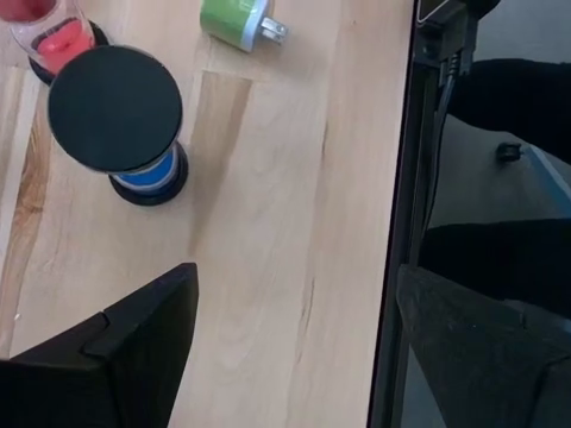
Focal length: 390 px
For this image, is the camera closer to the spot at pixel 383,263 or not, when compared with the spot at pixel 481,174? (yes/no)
Yes
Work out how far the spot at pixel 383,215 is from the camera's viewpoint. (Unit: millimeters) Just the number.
257
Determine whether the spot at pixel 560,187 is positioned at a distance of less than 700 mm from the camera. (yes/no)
No
